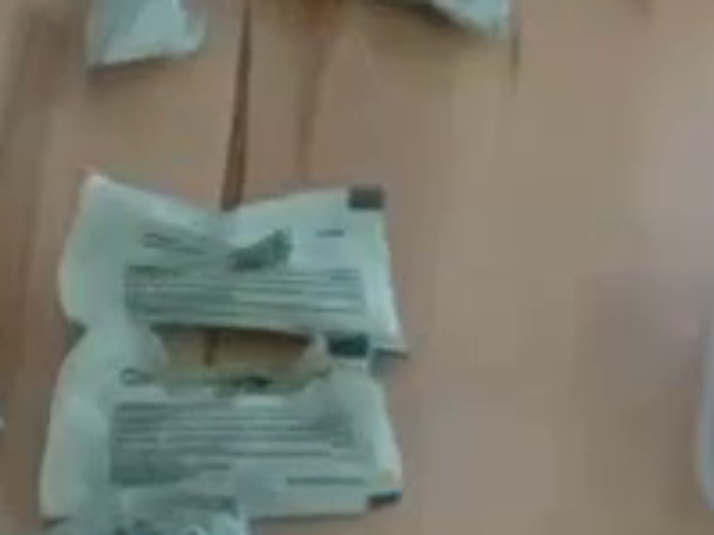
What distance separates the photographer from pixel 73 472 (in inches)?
7.01

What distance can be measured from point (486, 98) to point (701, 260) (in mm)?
51

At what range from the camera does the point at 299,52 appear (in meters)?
0.236

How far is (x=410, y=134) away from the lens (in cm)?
23.3

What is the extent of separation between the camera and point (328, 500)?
18.9 centimetres

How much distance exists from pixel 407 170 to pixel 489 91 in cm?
2.7

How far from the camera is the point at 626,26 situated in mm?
263

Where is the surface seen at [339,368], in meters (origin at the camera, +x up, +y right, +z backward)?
(-0.017, -0.004, -0.195)

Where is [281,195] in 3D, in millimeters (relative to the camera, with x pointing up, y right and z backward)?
(13, -15, -219)

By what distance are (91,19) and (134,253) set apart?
54mm

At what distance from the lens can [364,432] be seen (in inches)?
7.62

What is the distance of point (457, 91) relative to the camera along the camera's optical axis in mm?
242

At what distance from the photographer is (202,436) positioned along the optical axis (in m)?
0.185

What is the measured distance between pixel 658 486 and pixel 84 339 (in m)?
0.103

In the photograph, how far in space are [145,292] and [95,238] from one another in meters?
0.012

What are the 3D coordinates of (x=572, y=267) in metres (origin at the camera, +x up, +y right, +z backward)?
(-0.001, 0.039, -0.229)

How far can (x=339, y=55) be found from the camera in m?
0.238
